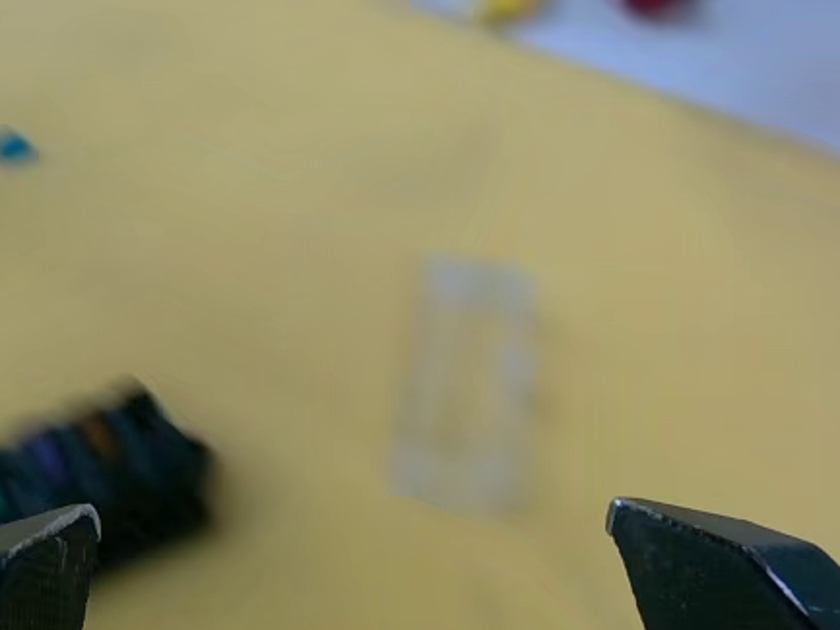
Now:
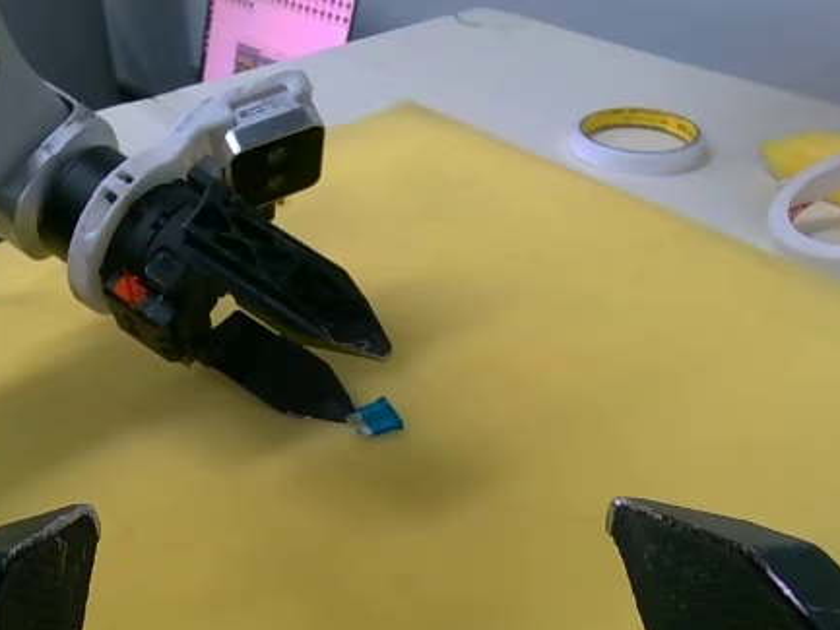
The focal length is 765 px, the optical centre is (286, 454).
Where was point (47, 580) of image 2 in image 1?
on the gripper
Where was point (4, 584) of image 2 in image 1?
on the gripper
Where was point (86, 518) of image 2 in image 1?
on the gripper
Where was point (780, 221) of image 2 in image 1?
out of view
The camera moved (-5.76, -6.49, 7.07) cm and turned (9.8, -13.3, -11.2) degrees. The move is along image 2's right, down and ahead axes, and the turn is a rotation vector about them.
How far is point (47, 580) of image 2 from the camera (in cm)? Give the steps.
Same point in image 1: it moves with the camera, so can't triangulate
Depth ~ 8.3 cm
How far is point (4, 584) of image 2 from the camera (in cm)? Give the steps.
Same point in image 1: it moves with the camera, so can't triangulate
Depth ~ 7.1 cm
